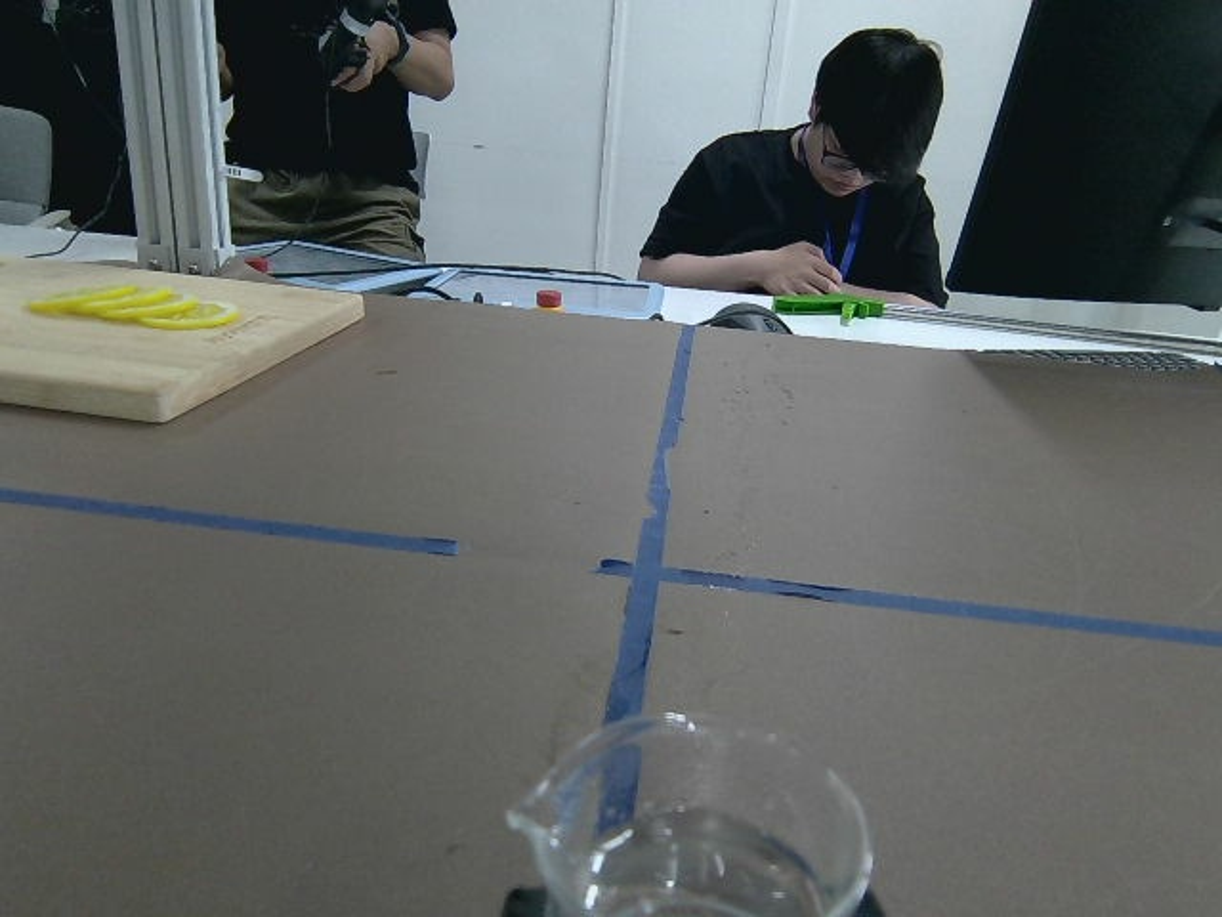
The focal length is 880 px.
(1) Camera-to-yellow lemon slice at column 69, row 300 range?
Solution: 51.8 centimeters
